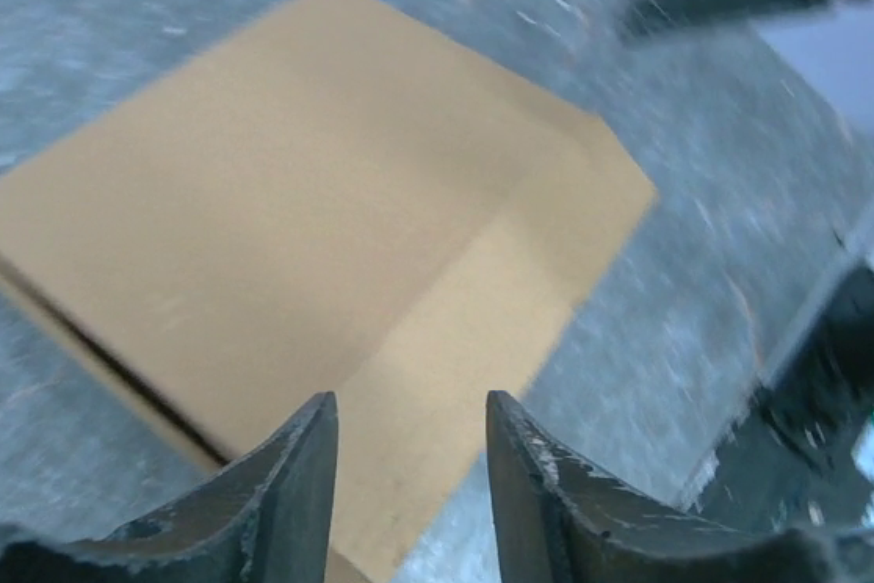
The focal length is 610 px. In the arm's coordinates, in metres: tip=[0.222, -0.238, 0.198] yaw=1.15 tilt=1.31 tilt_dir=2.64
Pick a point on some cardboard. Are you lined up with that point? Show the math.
Cardboard: at (343, 206)
Spot straight below the gripper: (298, 507)
Error right in the image ≈ -0.002 m
Error up in the image ≈ 0.119 m
Image right, in the arm's axes = (cos(yaw), sin(yaw)) = (cos(1.15), sin(1.15)) = (0.408, 0.913)
Image up, in the arm's axes = (-sin(yaw), cos(yaw)) = (-0.913, 0.408)
Move = error right · image right + error up · image up = -0.002 · (0.408, 0.913) + 0.119 · (-0.913, 0.408) = (-0.109, 0.047) m
Target = tip + move = (0.222, -0.238) + (-0.109, 0.047) = (0.113, -0.191) m
Distance to move = √((-0.109)² + 0.047²) = 0.119 m
Lined up (within 0.02 m)? 0.119 ≥ 0.02, so no
